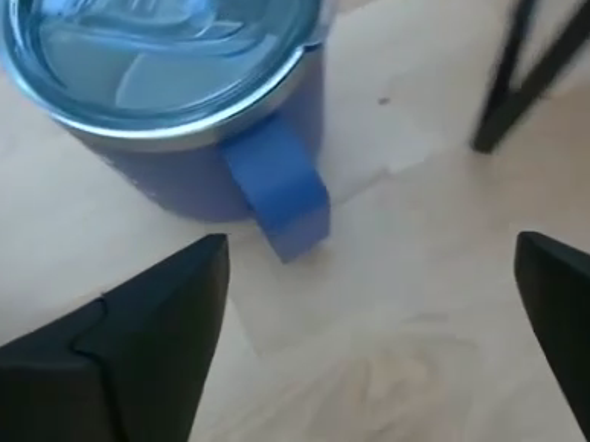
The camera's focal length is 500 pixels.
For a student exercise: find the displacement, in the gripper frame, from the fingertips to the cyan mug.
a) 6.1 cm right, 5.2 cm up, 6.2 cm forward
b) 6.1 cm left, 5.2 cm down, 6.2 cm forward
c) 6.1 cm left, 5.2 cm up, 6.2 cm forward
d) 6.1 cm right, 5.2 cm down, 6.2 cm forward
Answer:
c
